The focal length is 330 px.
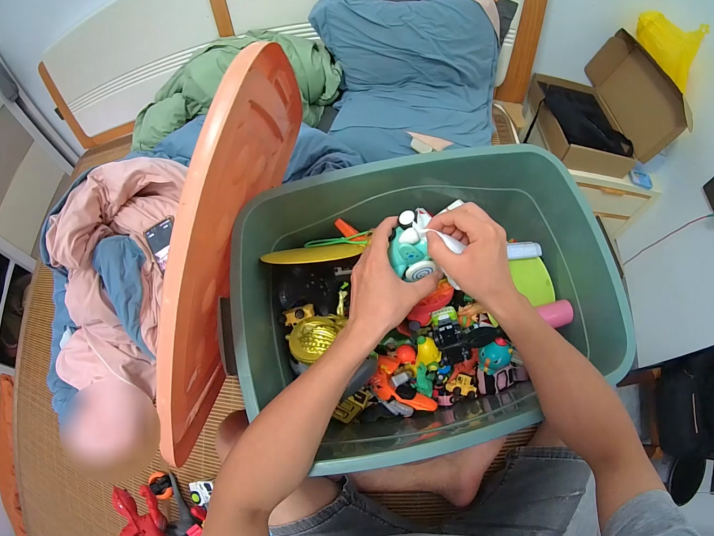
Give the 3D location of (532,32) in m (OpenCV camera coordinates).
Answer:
(0.444, -0.634, 0.623)

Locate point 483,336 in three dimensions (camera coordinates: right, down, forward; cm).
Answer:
(18.7, 10.0, 46.1)

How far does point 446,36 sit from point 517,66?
10.39 inches

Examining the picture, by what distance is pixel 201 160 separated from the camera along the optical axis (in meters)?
0.237

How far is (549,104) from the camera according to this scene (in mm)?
697

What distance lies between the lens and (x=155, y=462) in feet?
1.891

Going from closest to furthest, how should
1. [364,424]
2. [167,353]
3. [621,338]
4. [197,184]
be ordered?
[197,184]
[167,353]
[621,338]
[364,424]

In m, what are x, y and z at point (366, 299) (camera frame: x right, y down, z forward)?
(0.010, 0.033, 0.350)

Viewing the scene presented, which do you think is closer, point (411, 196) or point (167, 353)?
point (167, 353)

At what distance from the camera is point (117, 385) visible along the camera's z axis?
21.38 inches

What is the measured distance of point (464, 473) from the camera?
480 millimetres

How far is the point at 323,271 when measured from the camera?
50.3 cm

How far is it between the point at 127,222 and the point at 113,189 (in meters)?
0.077

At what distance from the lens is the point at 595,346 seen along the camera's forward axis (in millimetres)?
389

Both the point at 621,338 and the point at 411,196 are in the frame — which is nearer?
the point at 621,338

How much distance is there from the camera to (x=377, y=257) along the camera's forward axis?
364 millimetres

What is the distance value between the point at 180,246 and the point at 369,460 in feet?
0.940

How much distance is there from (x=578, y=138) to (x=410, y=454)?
0.788 m

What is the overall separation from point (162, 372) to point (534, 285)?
0.538m

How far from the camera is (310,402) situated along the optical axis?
0.306 meters

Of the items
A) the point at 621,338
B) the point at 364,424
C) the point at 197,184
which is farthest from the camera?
the point at 364,424

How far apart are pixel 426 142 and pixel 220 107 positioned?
521 mm
